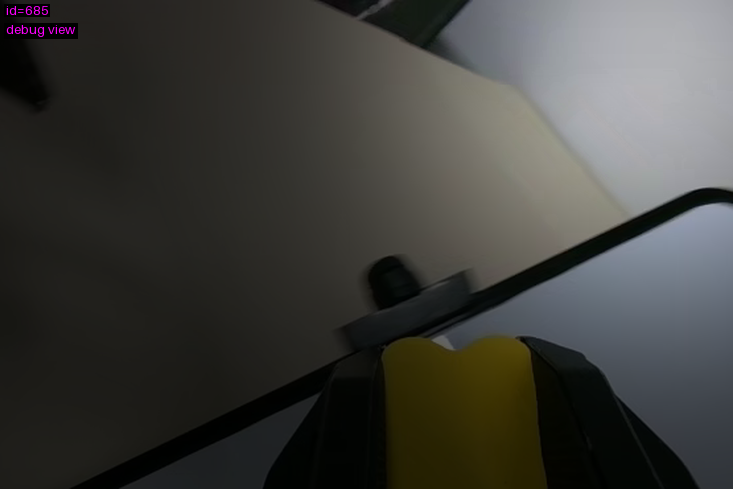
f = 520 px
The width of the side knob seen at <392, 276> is 0.5 inches.
